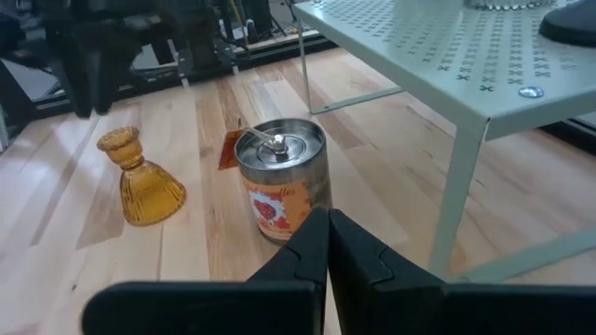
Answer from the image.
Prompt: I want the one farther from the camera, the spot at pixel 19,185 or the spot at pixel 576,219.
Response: spot at pixel 19,185

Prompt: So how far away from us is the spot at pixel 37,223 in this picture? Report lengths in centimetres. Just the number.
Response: 34.3

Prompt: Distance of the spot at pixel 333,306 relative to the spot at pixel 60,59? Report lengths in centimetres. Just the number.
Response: 31.8

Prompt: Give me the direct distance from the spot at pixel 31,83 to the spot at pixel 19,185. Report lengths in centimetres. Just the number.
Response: 29.9

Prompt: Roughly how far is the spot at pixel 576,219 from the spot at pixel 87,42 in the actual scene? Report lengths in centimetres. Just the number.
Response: 45.0

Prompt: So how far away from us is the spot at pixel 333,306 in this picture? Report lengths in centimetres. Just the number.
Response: 22.3

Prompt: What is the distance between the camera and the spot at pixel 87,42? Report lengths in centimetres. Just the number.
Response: 26.9

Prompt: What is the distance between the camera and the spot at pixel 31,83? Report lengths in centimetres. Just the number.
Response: 59.2

